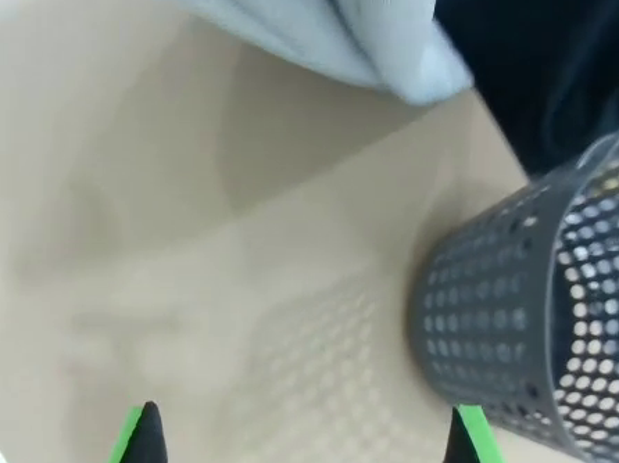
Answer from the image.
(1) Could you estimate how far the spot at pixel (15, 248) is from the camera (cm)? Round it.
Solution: 35 cm
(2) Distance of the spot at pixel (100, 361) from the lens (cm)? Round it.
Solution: 36 cm
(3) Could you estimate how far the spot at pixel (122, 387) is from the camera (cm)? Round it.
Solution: 36 cm
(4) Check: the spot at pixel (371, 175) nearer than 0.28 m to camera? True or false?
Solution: False
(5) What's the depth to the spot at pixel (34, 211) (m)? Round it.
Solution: 0.36 m
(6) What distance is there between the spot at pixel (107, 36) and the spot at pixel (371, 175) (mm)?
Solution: 277 mm
